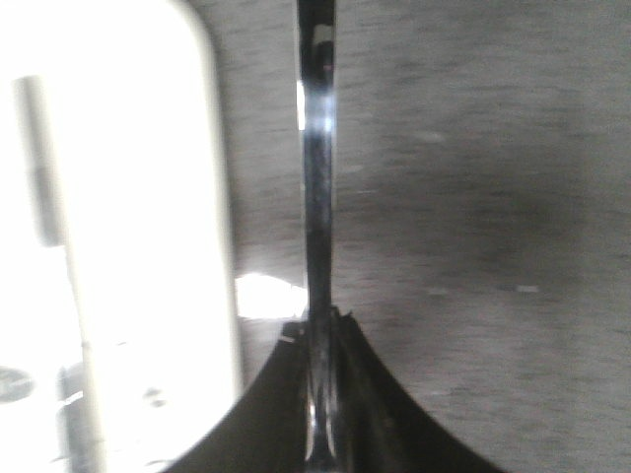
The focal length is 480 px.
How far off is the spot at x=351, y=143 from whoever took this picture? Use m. ~0.214 m.
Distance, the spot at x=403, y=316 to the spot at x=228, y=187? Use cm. ~9.8 cm.
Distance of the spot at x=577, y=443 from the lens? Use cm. ~22.2 cm.
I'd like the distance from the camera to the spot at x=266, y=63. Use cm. ~21.2 cm.
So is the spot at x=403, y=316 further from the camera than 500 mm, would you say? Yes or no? No.
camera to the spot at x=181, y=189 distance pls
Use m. ~0.216 m.
